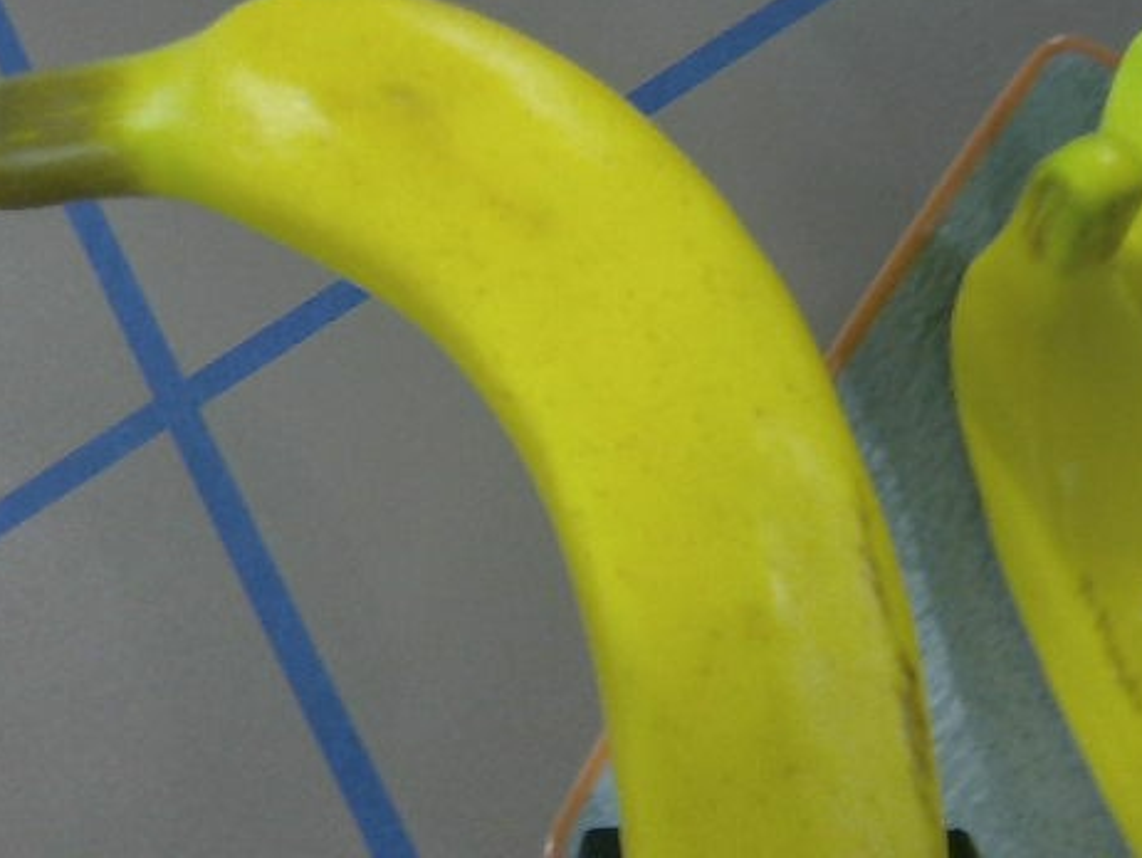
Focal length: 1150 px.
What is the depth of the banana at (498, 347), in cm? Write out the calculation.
True size ≈ 12.3 cm
Endpoints: (190, 37), (938, 789)
Apparent size = √((938 - 190)² + (789 - 37)²) = 1061 px
Depth = focal length × true size / apparent size = 1150 × 12.3 / 1061 = 13.3 cm
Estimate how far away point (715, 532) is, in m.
0.113
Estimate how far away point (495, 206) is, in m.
0.126
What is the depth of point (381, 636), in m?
0.295
